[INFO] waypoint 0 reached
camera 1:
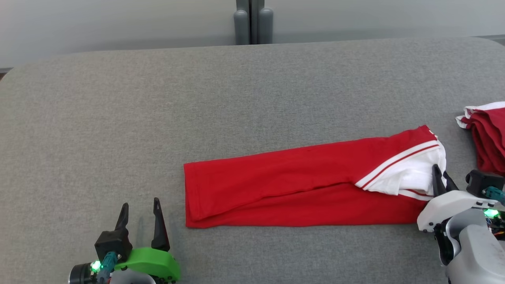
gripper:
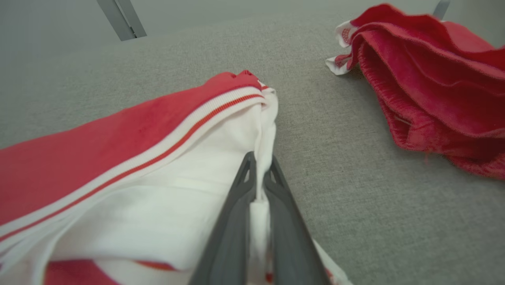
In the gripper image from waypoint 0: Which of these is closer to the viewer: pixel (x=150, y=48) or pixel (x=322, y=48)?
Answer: pixel (x=322, y=48)
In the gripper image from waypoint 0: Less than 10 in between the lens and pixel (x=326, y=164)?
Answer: Yes
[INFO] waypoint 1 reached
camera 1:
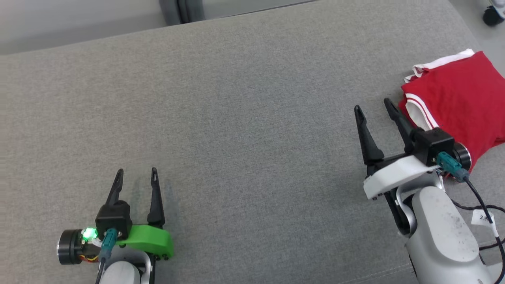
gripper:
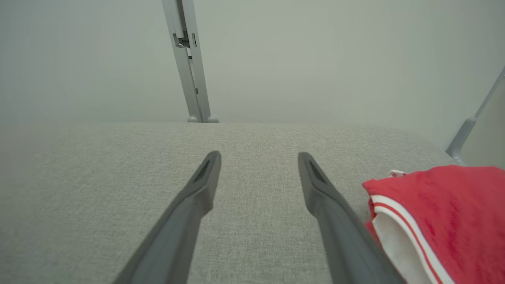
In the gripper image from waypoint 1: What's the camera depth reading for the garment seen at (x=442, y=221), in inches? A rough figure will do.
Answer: 5
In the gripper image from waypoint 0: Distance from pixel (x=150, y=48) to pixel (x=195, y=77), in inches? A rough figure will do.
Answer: 4
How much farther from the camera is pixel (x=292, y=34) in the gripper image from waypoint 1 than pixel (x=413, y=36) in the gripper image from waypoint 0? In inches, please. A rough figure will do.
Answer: 17
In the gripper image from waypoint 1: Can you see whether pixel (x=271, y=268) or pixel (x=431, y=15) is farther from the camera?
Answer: pixel (x=431, y=15)
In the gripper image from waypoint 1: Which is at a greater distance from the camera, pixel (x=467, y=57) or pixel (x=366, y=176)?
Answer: pixel (x=467, y=57)
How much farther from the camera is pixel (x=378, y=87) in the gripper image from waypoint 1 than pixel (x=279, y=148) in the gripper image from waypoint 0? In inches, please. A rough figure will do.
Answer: 19
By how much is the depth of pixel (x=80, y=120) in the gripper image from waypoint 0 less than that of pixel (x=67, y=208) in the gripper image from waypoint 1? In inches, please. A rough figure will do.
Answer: 2
